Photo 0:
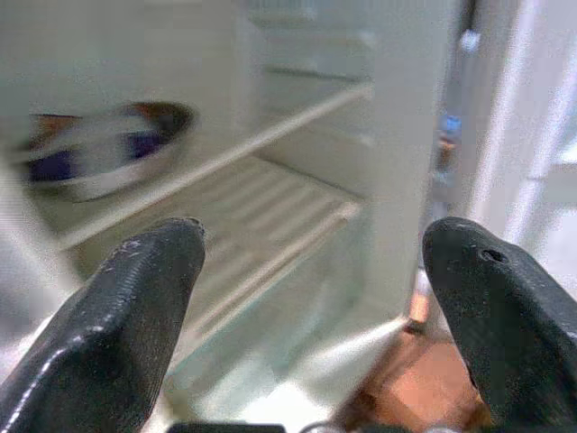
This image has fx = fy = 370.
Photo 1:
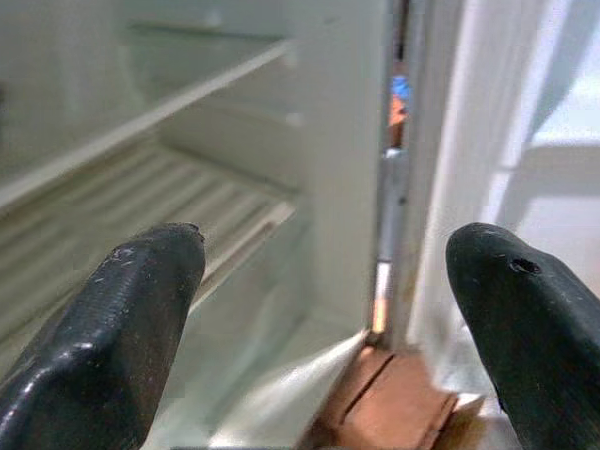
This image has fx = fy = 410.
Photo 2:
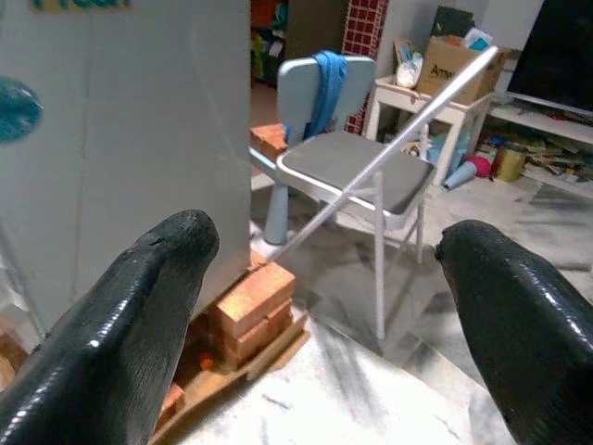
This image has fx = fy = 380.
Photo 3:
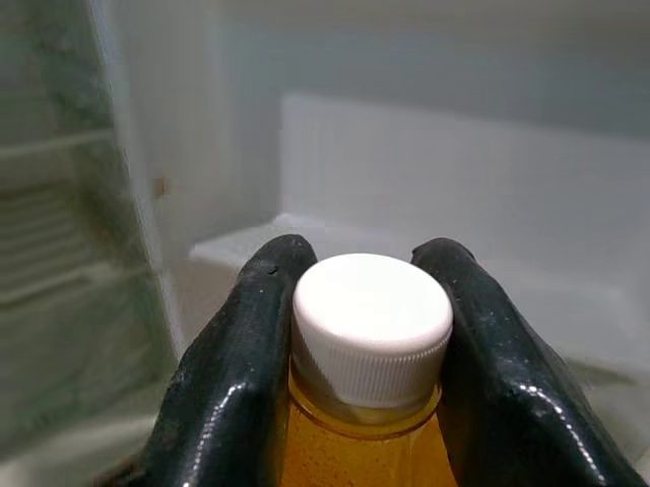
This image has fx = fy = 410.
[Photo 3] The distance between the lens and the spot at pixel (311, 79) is 27.9 cm.
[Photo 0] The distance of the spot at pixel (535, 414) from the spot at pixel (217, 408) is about 49.4 cm.
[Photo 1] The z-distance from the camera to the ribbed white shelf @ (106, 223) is 44.5 cm.
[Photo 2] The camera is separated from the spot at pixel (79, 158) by 47.5 cm.
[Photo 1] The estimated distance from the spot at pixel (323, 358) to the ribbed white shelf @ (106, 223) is 33.7 cm.
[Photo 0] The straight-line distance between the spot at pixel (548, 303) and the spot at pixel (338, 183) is 51.9 cm.
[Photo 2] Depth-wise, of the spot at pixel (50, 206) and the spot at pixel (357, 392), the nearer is the spot at pixel (50, 206).
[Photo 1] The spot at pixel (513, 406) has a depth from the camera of 7.7 cm.
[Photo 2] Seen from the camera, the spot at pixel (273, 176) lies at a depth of 126.8 cm.
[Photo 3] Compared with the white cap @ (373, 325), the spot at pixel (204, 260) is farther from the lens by 25.1 cm.
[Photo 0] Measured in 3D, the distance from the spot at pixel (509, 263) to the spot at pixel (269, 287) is 40.7 cm.
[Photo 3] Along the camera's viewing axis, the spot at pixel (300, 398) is 7.1 cm out.
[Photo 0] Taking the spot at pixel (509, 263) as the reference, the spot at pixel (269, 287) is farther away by 39.3 cm.
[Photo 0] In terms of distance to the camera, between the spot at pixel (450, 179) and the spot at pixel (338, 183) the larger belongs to the spot at pixel (338, 183).
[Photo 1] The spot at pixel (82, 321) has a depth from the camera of 6.1 cm.
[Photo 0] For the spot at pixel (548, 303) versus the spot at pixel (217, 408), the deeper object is the spot at pixel (217, 408).
